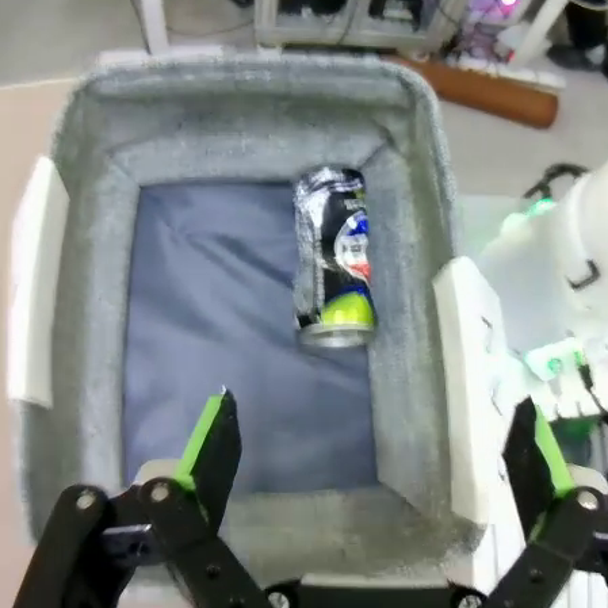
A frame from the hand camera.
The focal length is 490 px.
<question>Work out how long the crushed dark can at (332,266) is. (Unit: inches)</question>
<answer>4.6 inches</answer>
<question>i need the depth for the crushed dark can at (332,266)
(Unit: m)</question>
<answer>0.293 meters</answer>
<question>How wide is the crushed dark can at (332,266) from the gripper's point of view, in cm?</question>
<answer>4.2 centimeters</answer>
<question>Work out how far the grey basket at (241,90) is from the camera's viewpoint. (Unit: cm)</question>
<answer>28.7 centimeters</answer>
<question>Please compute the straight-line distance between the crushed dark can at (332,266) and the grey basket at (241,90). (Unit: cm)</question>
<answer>12.5 centimeters</answer>
